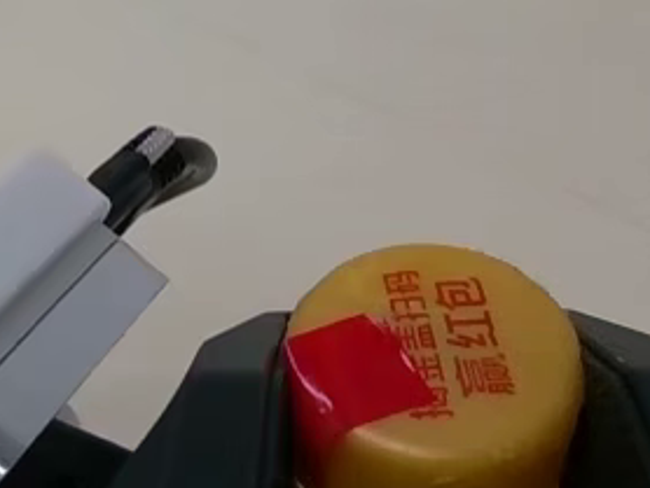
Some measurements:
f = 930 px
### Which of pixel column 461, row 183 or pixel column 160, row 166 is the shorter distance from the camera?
Pixel column 160, row 166.

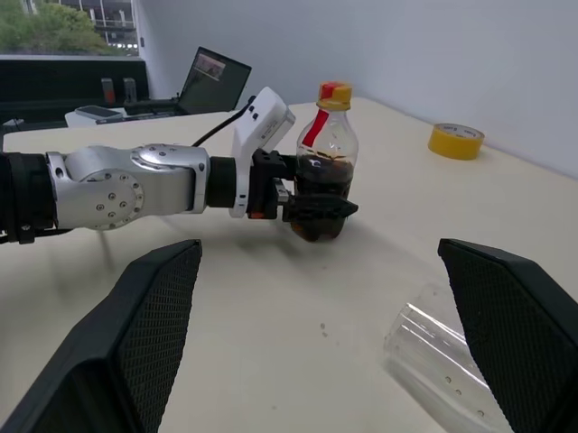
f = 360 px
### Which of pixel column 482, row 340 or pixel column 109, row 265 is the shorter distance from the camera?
Pixel column 482, row 340.

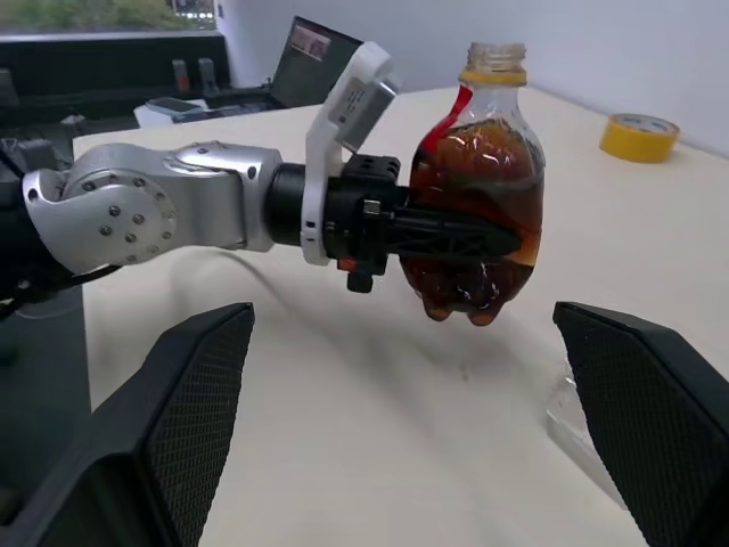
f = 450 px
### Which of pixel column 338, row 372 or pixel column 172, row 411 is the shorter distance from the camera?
Pixel column 172, row 411.

